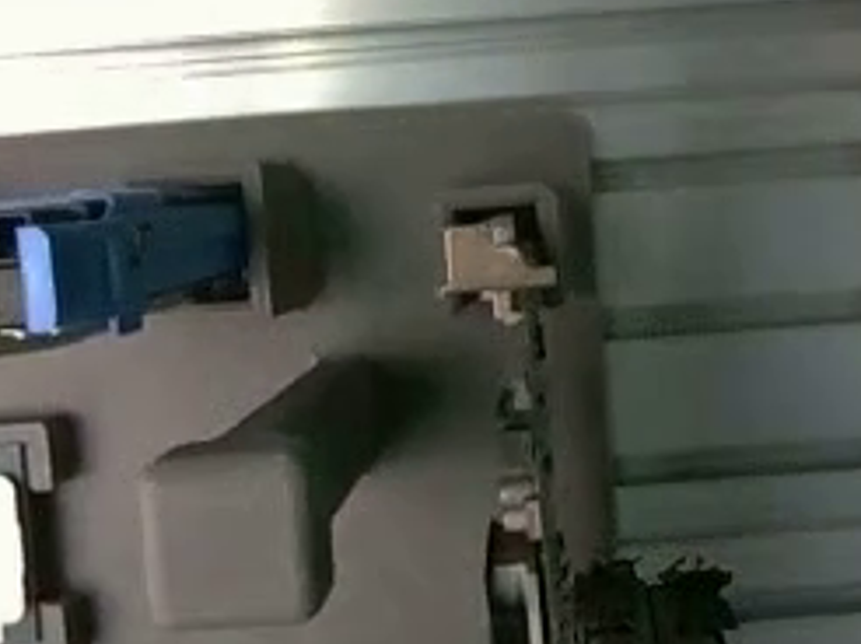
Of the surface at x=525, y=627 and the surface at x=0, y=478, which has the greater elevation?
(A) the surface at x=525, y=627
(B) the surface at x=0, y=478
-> (A) the surface at x=525, y=627
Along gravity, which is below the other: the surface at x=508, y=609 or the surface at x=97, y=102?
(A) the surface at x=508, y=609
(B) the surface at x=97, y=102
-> (B) the surface at x=97, y=102
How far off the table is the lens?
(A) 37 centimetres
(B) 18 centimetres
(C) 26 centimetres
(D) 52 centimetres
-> (A) 37 centimetres
